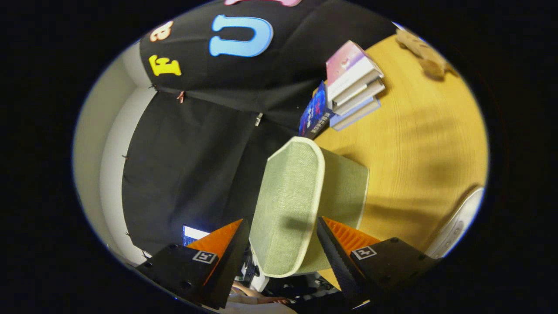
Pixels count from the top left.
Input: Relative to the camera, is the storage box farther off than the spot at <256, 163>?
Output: no
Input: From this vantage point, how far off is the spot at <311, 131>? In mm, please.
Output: 469
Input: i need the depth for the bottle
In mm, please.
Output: bottle not visible
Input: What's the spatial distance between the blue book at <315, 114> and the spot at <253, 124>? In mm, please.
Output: 666
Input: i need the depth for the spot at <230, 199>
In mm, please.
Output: 927
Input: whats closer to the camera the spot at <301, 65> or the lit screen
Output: spot at <301, 65>
